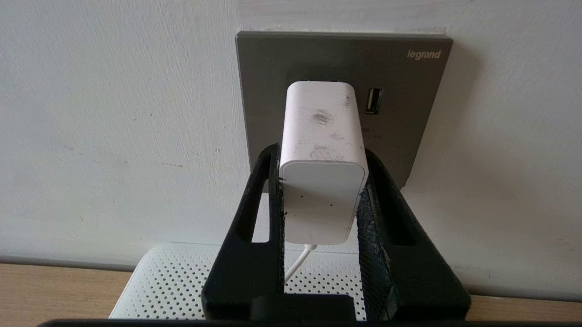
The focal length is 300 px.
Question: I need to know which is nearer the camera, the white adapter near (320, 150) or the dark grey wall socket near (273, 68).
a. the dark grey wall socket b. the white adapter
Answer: b. the white adapter

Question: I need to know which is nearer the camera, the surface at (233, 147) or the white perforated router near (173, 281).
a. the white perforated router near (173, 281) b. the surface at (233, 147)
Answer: b. the surface at (233, 147)

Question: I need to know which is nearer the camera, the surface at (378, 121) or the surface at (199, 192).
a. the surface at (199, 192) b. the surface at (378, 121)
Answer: b. the surface at (378, 121)

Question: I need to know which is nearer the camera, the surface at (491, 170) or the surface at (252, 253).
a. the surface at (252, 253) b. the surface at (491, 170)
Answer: a. the surface at (252, 253)

